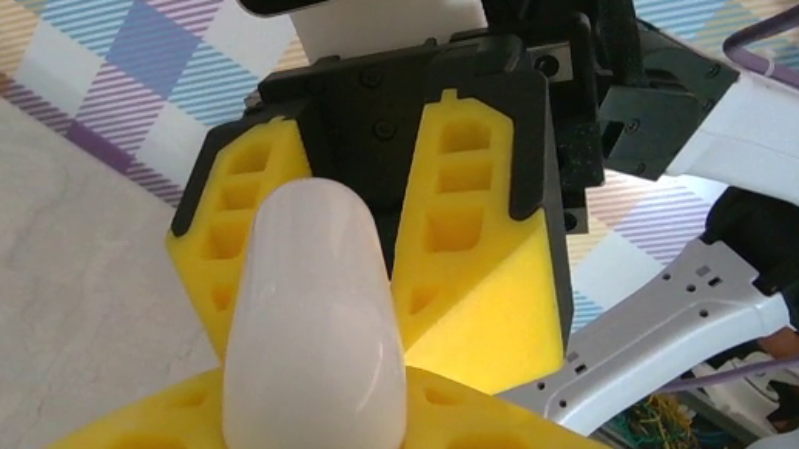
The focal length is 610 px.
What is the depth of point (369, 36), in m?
0.173
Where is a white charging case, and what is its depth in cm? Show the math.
Location: (313, 344)
Edge pixels: (224, 361), (403, 361)
Apparent size = 403 - 224 = 179 px
Actual size ≈ 2.0 cm
Distance from the camera = focal length · actual size / apparent size = 610 · 2.0 / 179 = 6.8 cm
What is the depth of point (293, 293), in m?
0.068
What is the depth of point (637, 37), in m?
0.220
